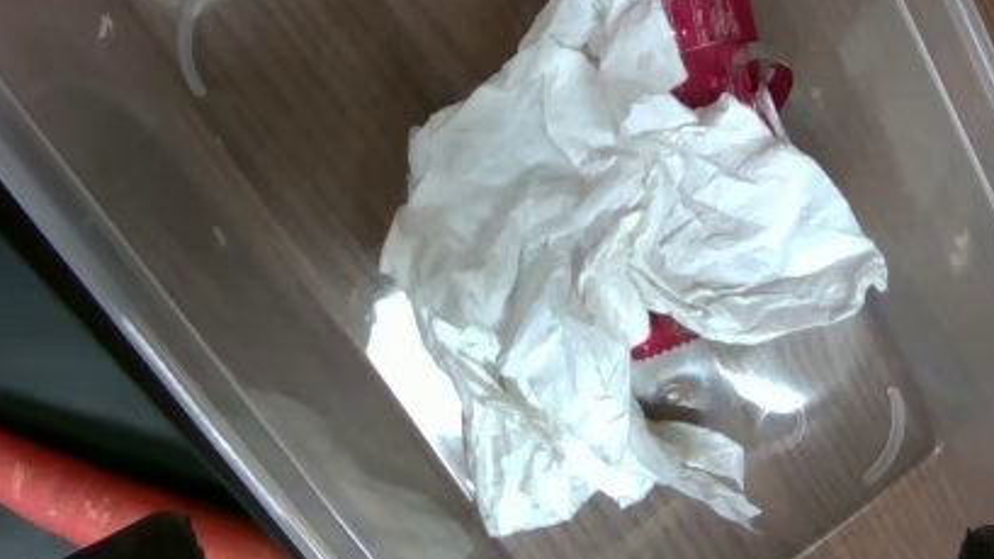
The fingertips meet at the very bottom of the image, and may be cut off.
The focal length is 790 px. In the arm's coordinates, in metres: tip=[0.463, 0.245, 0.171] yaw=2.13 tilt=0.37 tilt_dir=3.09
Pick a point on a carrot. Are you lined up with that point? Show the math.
Carrot: pixel (78, 501)
Going straight down, the gripper lands at: (478, 321)
Gap right in the picture ≈ -0.115 m
Gap up in the picture ≈ -0.054 m
Picture right, in the arm's axes = (cos(yaw), sin(yaw)) = (cos(2.13), sin(2.13)) = (-0.531, 0.848)
Picture up, in the arm's axes = (-sin(yaw), cos(yaw)) = (-0.848, -0.531)
Move = gap right × picture right + gap up × picture up = -0.115 × (-0.531, 0.848) + (-0.054) × (-0.848, -0.531) = (0.107, -0.069) m
Target = tip + move = (0.463, 0.245) + (0.107, -0.069) = (0.570, 0.176) m
Distance to move = √(0.107² + (-0.069)²) = 0.127 m
Lined up (within 0.02 m)? 0.127 ≥ 0.02, so no
